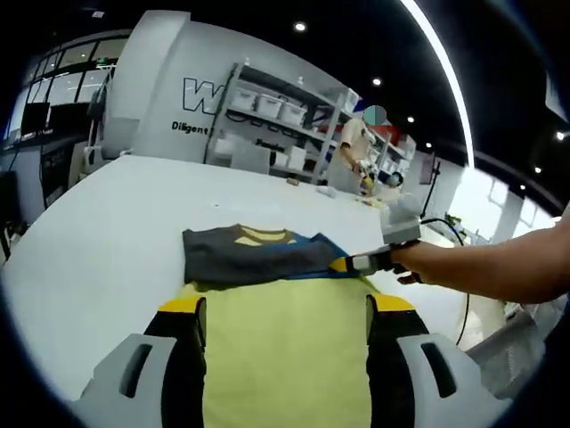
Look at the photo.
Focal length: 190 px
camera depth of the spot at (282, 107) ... 2.060 m.
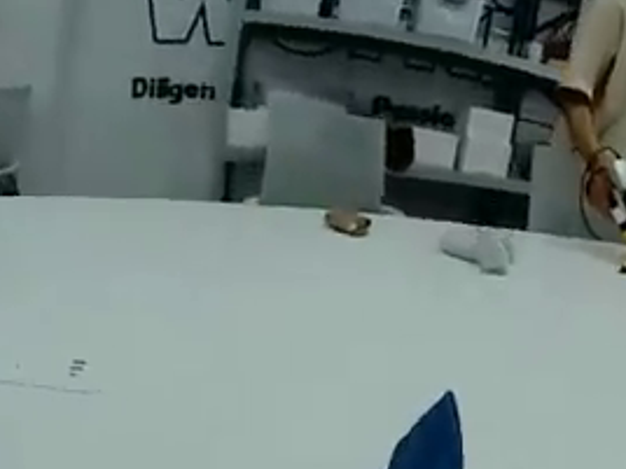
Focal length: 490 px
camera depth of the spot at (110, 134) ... 2.011 m.
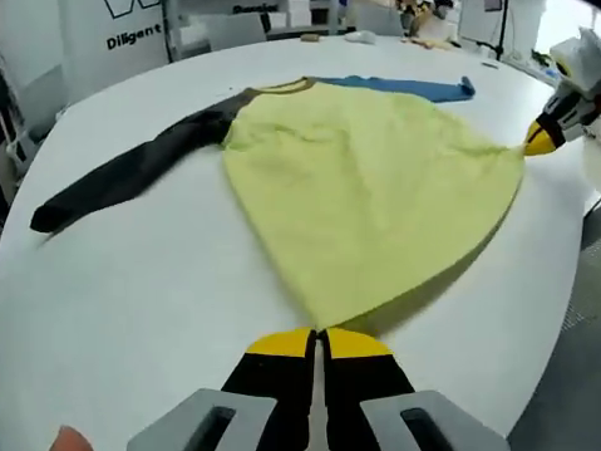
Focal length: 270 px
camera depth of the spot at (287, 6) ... 1.803 m.
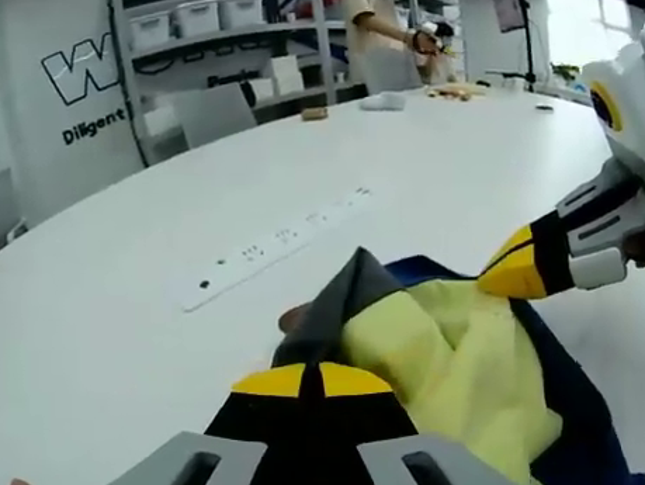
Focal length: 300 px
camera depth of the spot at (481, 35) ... 3.368 m.
